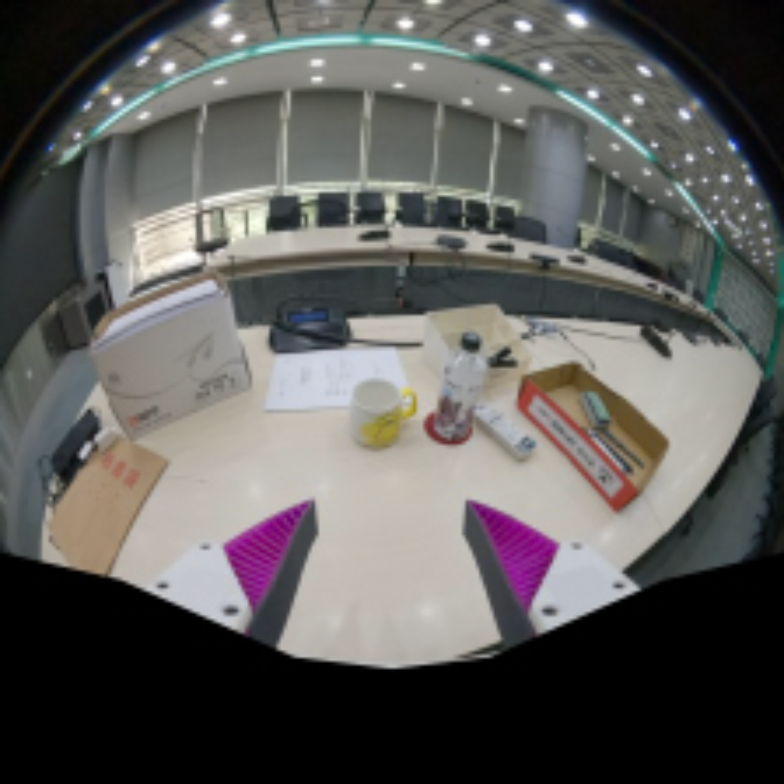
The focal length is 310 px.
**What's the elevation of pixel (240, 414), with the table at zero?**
0.000 m

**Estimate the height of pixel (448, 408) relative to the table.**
0.074 m

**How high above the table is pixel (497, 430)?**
0.025 m

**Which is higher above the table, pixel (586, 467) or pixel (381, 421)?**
pixel (381, 421)

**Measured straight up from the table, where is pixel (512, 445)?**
0.022 m

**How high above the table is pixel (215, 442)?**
0.000 m

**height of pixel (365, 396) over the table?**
0.062 m

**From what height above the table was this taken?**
0.402 m

